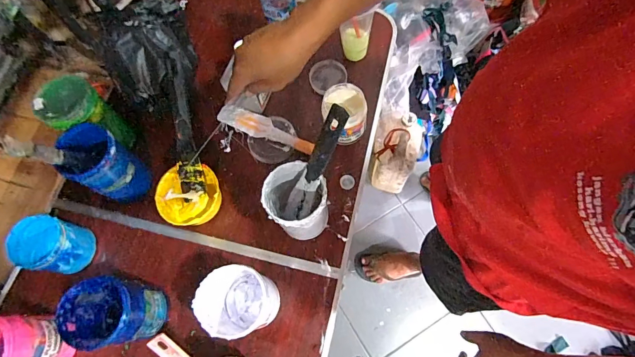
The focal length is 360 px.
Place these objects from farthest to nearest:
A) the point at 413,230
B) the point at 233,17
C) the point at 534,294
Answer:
the point at 413,230
the point at 233,17
the point at 534,294

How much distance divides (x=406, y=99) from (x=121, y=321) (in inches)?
37.53

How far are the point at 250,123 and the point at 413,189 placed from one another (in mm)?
841

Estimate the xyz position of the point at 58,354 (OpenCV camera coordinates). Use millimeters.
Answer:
(-411, 279, 571)

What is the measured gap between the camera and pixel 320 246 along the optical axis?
66.5 cm

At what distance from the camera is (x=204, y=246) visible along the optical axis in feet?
2.187

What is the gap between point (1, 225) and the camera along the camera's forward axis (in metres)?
1.299

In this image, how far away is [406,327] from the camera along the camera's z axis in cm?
124.9

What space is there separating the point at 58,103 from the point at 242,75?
39.4 centimetres

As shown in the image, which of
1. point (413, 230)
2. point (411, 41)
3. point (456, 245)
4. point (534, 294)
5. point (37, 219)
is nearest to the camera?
point (534, 294)

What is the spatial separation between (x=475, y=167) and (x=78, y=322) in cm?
56.1

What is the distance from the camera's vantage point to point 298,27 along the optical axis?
418 mm

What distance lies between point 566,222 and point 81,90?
0.720 m

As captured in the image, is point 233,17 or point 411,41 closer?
point 233,17

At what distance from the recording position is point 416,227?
1.345 metres

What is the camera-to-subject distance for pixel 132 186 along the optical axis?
676mm

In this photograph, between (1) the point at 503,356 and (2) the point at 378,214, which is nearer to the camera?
(1) the point at 503,356

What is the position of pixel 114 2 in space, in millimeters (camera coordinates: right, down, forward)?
(-851, -739, 1512)

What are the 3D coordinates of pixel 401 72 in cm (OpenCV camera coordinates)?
(25.9, -32.7, 111.3)

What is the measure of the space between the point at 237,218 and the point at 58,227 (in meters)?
0.299

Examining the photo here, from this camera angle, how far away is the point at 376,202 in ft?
4.540

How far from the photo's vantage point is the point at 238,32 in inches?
32.58

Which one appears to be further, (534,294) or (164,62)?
(164,62)
